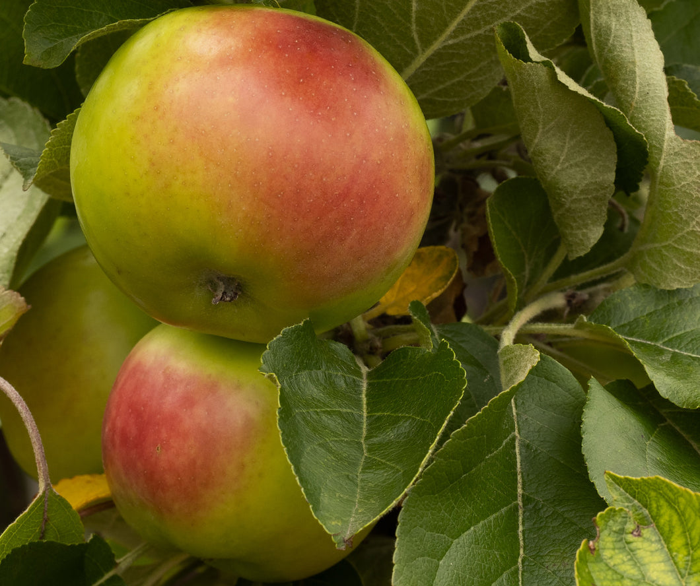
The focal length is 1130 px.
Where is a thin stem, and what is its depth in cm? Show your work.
Location: (588, 274)
Edges: (539, 292), (629, 259)
Size in the image = √((629 - 539)² + (292 - 259)²) = 96 px
Real size ≈ 2.4 cm
Distance from the camera = focal length × real size / size in the image = 1130 × 2.4 / 96 = 28.2 cm
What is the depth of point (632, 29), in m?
0.256
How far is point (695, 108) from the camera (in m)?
0.275
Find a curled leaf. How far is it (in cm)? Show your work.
Location: (419, 281)
Edges: (366, 319), (455, 252)
Size in the image = √((455 - 366)² + (319 - 252)²) = 111 px
Real size ≈ 2.9 cm
Distance from the camera = focal length × real size / size in the image = 1130 × 2.9 / 111 = 29.5 cm
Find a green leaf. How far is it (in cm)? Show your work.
Location: (561, 140)
Edges: (511, 22), (599, 236)
Size in the image = √((599 - 511)² + (236 - 22)²) = 231 px
Real size ≈ 5.3 cm
Distance from the camera = focal length × real size / size in the image = 1130 × 5.3 / 231 = 25.9 cm
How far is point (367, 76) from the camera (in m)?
0.229
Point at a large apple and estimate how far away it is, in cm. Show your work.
Location: (249, 171)
Edges: (73, 140), (429, 204)
Size in the image = √((429 - 73)² + (204 - 140)²) = 362 px
Real size ≈ 7.2 cm
Distance from the camera = focal length × real size / size in the image = 1130 × 7.2 / 362 = 22.5 cm
